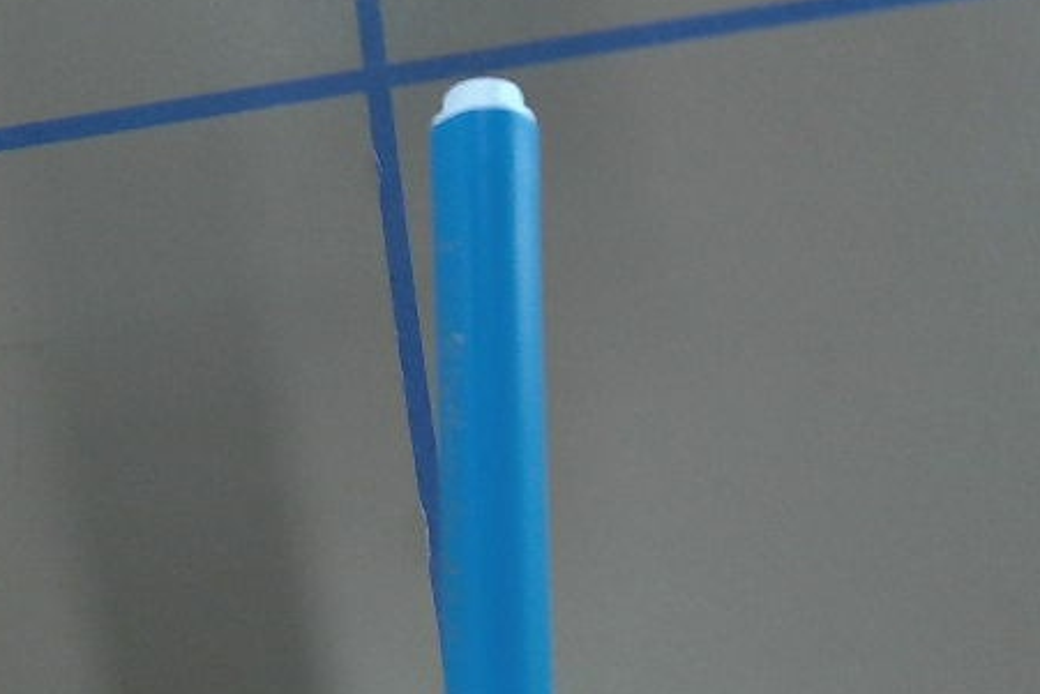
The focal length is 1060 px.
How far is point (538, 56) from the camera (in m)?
0.442
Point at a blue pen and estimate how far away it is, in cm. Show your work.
Position in the image: (487, 139)
Endpoints: (442, 531), (548, 528)
Size in the image = sqrt((548 - 442)^2 + (531 - 528)^2) = 106 px
True size: about 1.4 cm
Distance = focal length * true size / size in the image = 1060 * 1.4 / 106 = 14.0 cm
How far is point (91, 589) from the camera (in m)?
0.450
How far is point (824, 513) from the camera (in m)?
0.430
